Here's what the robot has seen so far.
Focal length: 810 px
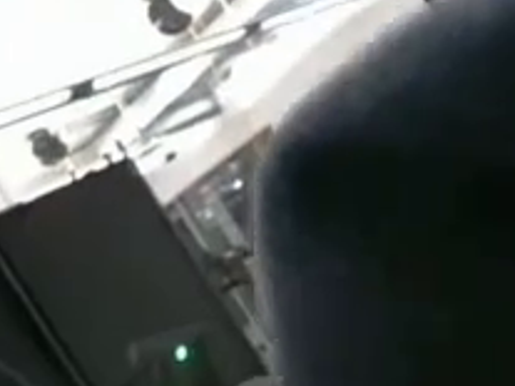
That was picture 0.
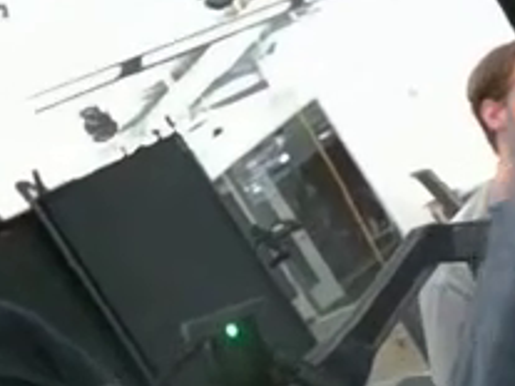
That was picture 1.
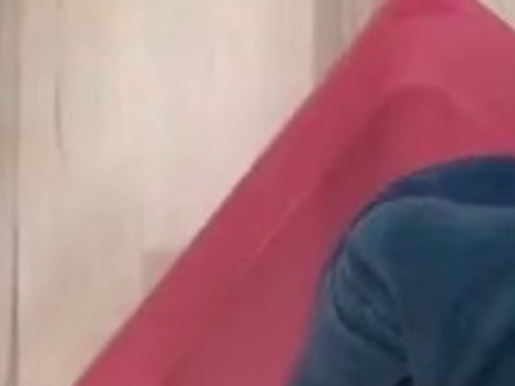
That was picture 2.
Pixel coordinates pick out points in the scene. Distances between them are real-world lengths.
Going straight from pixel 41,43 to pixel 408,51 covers 140 millimeters.
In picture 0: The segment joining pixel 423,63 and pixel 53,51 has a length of 4502 millimeters.
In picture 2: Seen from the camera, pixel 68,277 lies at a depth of 316 millimeters.
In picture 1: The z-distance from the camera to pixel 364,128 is 5048 millimeters.
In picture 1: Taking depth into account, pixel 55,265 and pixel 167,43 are 2768 millimeters apart.
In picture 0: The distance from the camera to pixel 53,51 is 4408 millimeters.
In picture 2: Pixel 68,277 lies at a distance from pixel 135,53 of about 89 millimeters.
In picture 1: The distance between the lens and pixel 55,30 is 4355 millimeters.
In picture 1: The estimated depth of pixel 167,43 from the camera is 4815 millimeters.
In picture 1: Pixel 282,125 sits 5145 millimeters from the camera.
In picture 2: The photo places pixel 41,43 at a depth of 330 millimeters.
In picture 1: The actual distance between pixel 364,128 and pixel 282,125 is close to 513 millimeters.
